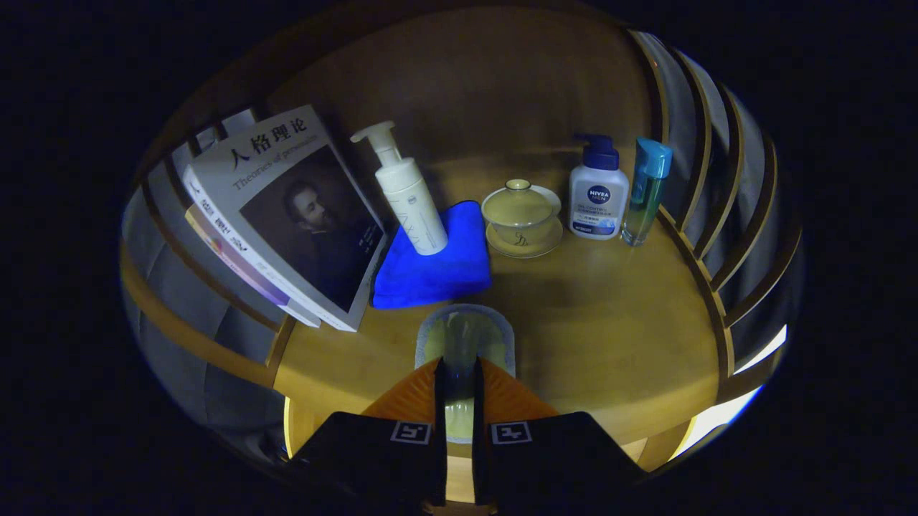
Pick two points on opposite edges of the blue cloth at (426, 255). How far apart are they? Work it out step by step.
Physical span: about 12.6 cm
Edges: (382, 265), (486, 244)
Span in pixels = sqrt((486 - 382)^2 + (265 - 244)^2) = 106 px
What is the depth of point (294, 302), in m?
0.227
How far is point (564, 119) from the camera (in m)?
0.196
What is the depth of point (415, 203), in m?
0.232
